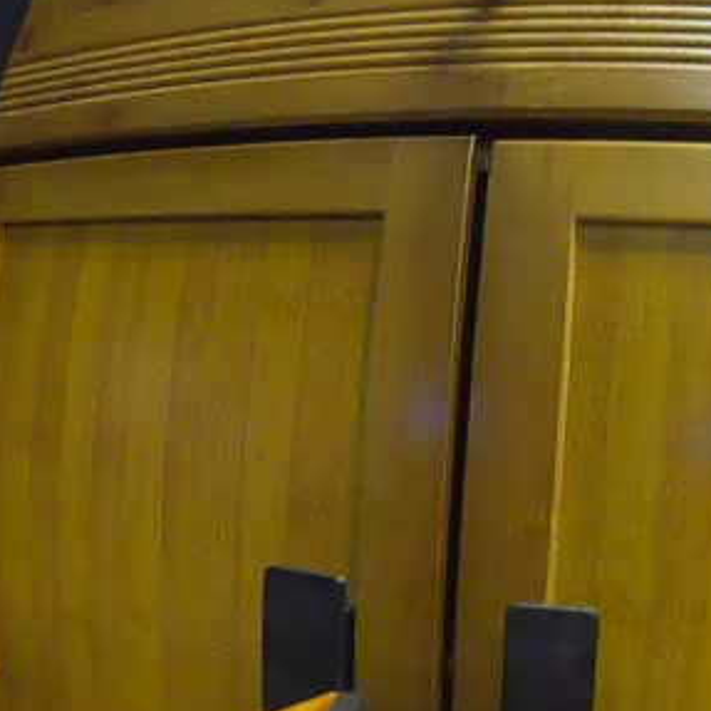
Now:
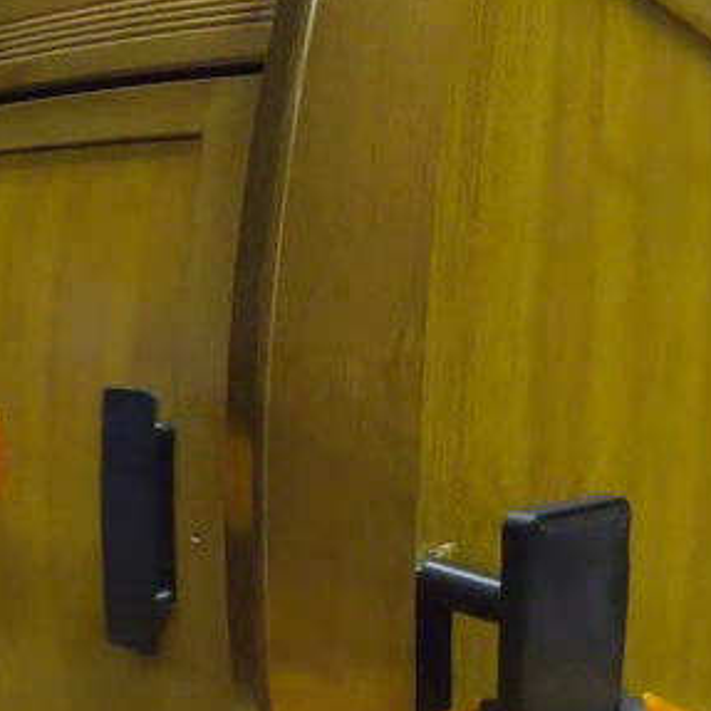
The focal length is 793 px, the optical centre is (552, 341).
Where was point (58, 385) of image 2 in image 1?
[178, 530]
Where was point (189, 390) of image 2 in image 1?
[379, 552]
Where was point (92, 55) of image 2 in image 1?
[214, 95]
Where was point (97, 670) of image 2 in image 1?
out of view
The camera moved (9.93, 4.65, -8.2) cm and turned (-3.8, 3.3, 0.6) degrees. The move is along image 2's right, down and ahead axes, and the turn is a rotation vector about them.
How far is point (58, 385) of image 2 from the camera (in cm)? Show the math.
Match in image 1: (178, 530)
Lens distortion: too large to triangulate
Depth ≈ 37.6 cm
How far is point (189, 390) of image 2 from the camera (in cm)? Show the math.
Match in image 1: (379, 552)
Lens distortion: too large to triangulate
Depth ≈ 37.2 cm
